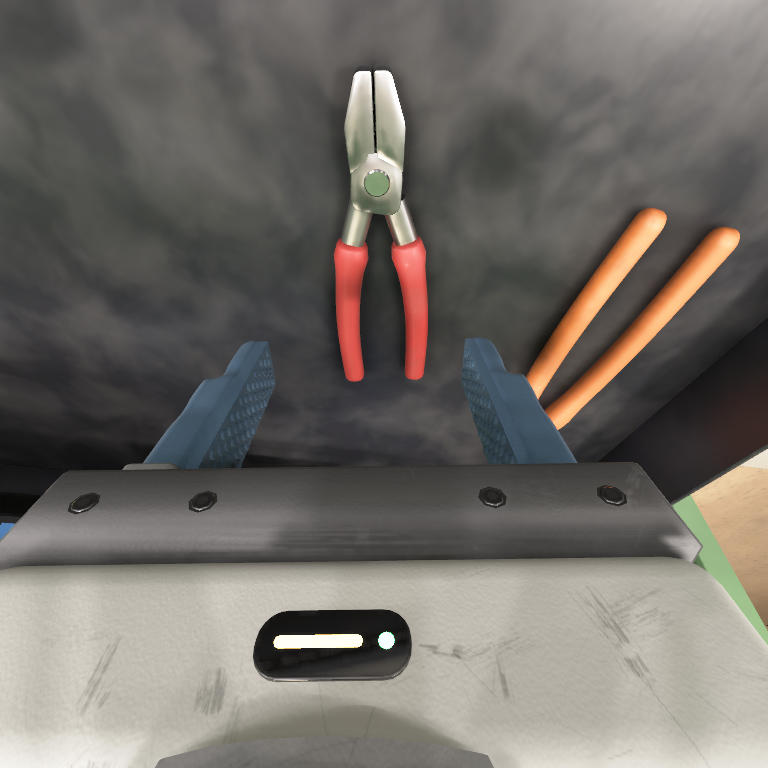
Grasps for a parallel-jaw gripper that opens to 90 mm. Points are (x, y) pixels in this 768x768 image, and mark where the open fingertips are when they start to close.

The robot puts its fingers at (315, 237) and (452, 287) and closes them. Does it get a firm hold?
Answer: Yes

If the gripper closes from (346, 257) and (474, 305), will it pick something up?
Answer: No

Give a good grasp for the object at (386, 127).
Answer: [[314, 264], [446, 258]]

